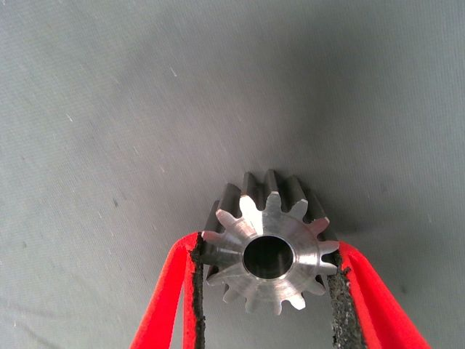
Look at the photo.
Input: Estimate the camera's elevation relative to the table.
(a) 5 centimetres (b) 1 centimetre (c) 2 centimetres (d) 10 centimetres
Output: d
